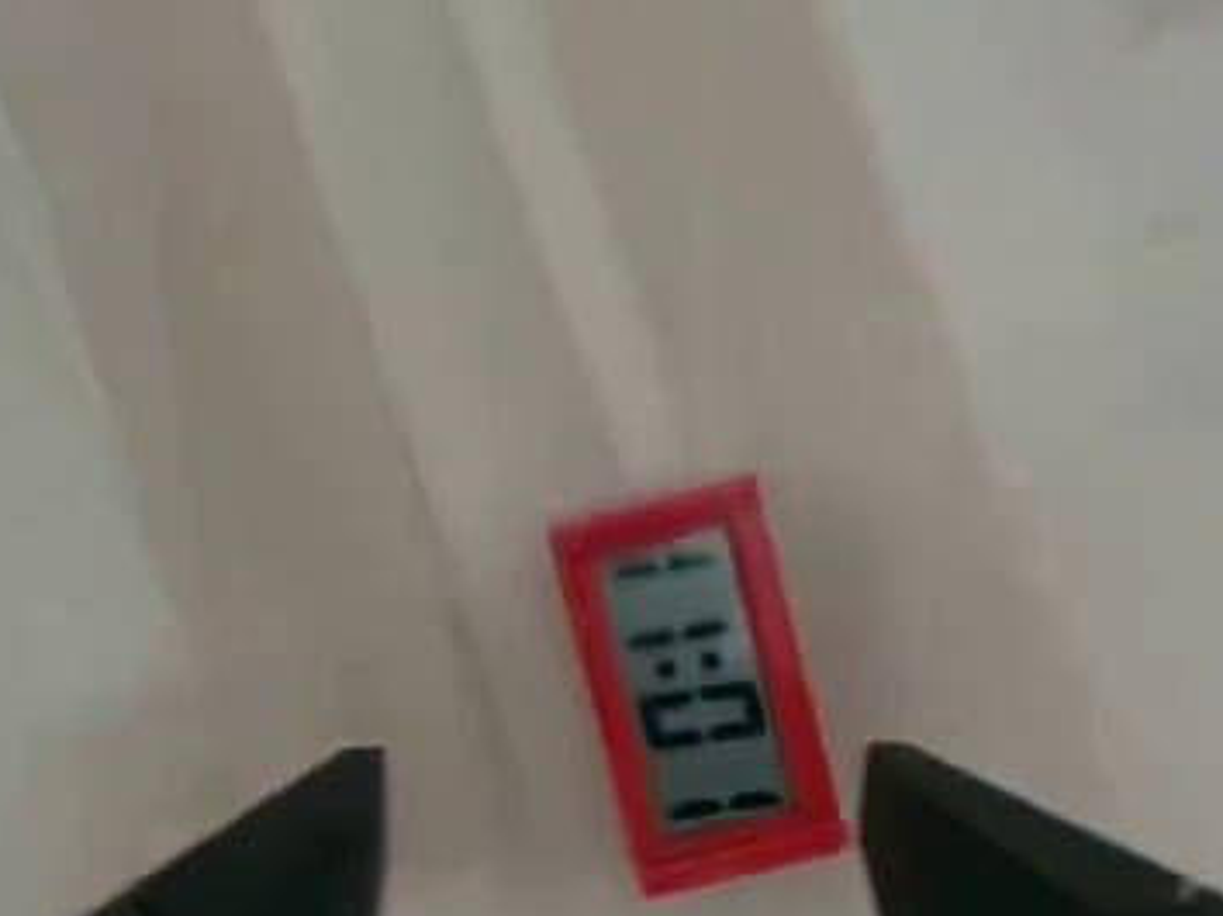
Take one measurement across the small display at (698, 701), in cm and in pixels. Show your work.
True span: about 4.6 cm
Endpoints: (660, 547), (728, 822)
Apparent span = sqrt((728 - 660)^2 + (822 - 547)^2) = 283 px
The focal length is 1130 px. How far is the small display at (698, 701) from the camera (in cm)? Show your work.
Distance from the camera = focal length * true span / apparent span = 1130 * 4.6 / 283 = 18.4 cm
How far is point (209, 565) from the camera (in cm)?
19.6
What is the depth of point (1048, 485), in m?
0.189
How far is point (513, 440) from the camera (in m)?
0.194
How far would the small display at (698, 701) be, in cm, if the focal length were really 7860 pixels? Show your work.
Distance from the camera = focal length * true span / apparent span = 7860 * 4.6 / 283 = 127.8 cm
